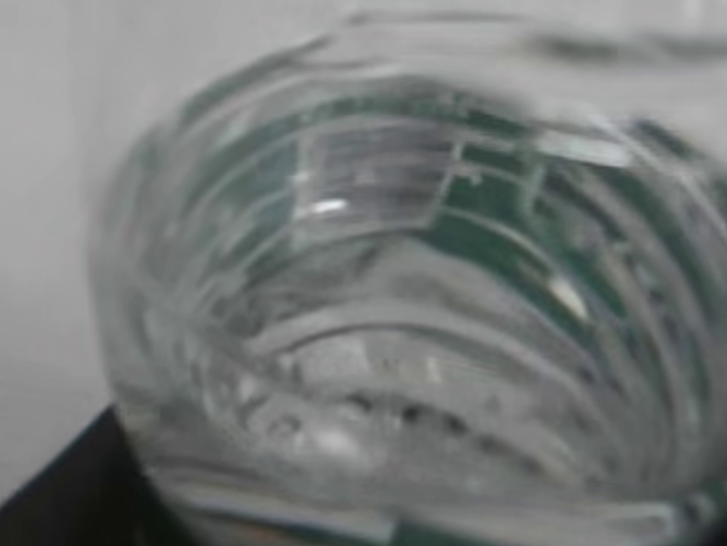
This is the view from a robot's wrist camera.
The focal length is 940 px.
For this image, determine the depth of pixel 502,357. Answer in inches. The depth is 6.9 in.
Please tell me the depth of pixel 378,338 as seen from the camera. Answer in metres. Looks like 0.175 m.
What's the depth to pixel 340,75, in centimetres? The depth is 24.5 cm.
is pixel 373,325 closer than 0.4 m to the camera Yes.
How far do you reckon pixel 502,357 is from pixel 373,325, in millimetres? Somewhere around 25 mm.
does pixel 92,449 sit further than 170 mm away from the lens No.
